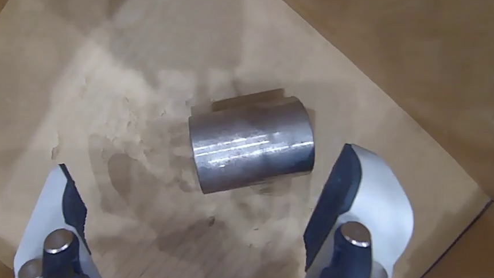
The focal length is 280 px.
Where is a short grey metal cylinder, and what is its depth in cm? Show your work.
Position in the image: (246, 145)
Edges: (193, 155), (313, 132)
Span in the image = √((313 - 193)² + (155 - 132)²) = 122 px
True span ≈ 5.1 cm
Distance from the camera = focal length · true span / span in the image = 280 · 5.1 / 122 = 11.7 cm
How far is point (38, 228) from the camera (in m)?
0.090
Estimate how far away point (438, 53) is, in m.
0.093
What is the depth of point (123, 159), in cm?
15.5
